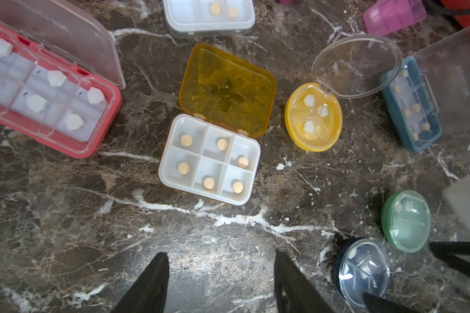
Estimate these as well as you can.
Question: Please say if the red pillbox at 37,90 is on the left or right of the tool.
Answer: Left

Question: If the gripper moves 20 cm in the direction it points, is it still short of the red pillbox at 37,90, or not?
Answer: No

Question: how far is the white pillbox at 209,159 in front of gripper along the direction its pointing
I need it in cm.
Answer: 10.5 cm

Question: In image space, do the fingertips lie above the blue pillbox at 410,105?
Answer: No

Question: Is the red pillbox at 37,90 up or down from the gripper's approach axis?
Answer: Up

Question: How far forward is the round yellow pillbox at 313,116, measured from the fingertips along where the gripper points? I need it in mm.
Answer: 161 mm

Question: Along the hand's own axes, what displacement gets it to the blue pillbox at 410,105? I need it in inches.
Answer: 10.7 in to the right, 1.3 in up, 8.1 in forward

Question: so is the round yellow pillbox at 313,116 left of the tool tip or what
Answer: No

